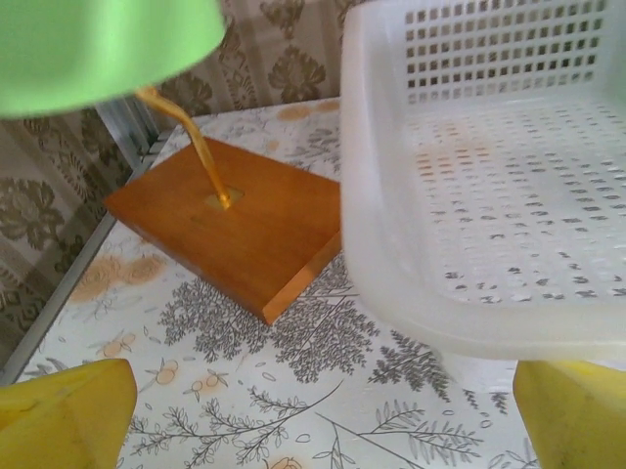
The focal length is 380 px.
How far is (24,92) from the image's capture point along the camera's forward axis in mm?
91

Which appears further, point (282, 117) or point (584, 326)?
point (282, 117)

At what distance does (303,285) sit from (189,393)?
91mm

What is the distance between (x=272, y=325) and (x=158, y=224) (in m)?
0.134

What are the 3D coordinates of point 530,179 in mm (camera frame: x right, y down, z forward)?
(159, -42, 281)

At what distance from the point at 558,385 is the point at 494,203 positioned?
8.42 inches

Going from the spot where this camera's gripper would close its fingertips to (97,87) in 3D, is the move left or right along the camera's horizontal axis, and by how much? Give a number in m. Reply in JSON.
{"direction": "left", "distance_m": 0.056}

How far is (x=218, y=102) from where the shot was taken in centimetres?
47.5

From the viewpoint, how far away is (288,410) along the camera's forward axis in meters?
0.197

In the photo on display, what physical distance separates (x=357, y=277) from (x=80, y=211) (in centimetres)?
39.3

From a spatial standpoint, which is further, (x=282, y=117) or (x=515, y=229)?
(x=282, y=117)

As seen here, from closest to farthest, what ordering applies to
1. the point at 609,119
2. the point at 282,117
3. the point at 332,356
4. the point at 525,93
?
the point at 332,356 < the point at 609,119 < the point at 525,93 < the point at 282,117

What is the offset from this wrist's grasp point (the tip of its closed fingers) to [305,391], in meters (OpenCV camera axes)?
(-0.008, 0.049, 0.109)

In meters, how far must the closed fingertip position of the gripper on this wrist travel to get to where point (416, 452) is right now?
0.112

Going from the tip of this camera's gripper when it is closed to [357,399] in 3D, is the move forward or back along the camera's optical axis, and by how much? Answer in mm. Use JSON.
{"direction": "forward", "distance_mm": 101}

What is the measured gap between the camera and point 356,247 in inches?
5.15

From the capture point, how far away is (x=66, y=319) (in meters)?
0.267

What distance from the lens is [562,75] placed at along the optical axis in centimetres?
34.6

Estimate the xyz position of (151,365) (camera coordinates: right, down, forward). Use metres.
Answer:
(-0.100, 0.079, 0.229)

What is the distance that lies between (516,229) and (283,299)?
16.0cm

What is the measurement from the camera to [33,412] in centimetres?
6.8

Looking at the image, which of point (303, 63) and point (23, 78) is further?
point (303, 63)

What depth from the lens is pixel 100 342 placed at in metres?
0.248

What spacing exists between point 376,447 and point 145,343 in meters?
0.154

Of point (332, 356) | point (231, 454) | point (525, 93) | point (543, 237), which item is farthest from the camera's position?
point (525, 93)

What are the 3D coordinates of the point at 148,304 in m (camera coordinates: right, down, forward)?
(-0.117, 0.048, 0.264)

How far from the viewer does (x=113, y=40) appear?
0.297 feet
